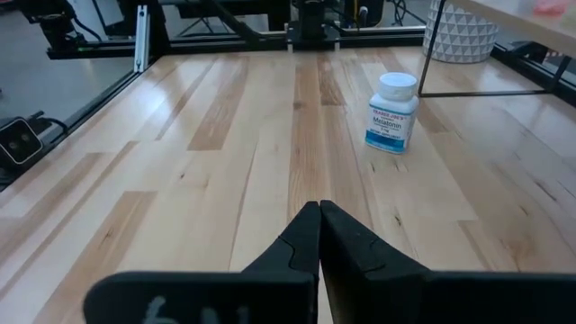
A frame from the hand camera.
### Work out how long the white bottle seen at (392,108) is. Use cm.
My estimate is 8.6 cm.

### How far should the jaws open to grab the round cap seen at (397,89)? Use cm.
Somewhere near 3.5 cm.

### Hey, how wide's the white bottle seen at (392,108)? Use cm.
Maybe 5.0 cm.

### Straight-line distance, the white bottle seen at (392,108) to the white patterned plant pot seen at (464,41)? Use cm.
approx 35.6 cm

